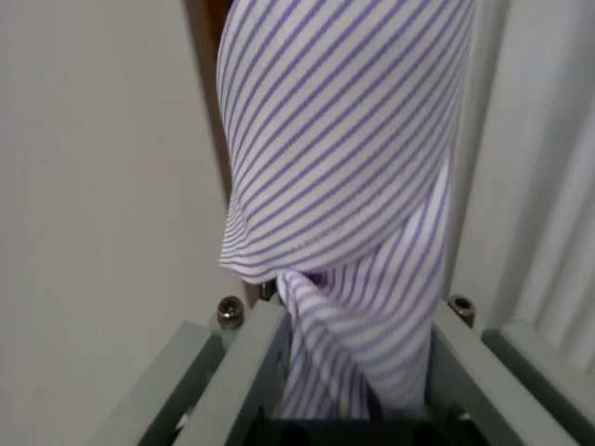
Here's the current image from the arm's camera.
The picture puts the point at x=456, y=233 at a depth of 481 millimeters.
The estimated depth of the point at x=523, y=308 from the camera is 405 millimeters.
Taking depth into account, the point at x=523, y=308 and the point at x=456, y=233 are 118 millimeters apart.
